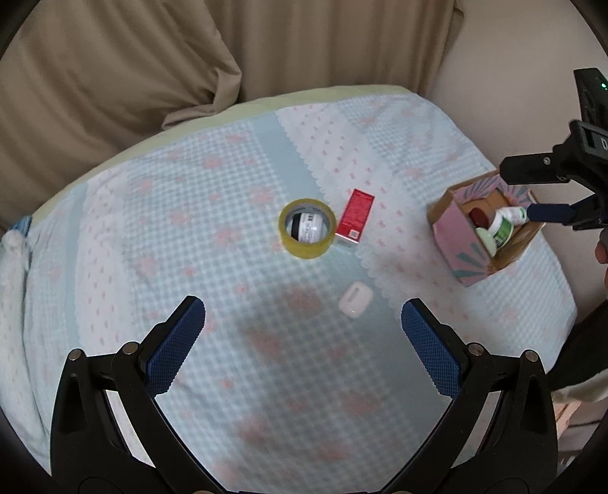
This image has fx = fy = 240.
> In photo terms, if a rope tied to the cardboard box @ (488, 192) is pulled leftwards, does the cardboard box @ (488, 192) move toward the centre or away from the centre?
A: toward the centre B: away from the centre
A
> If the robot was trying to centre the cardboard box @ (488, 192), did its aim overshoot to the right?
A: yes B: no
B
